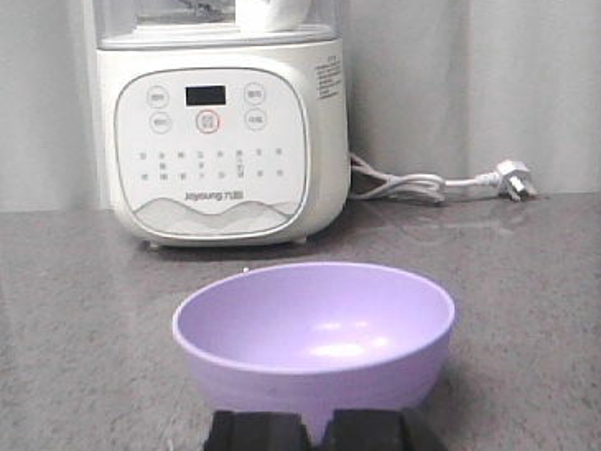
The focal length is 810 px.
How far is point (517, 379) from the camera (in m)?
0.433
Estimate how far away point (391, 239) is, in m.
0.680
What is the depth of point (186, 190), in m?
0.625
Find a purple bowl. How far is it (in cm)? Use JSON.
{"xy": [310, 341], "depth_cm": 43.4}
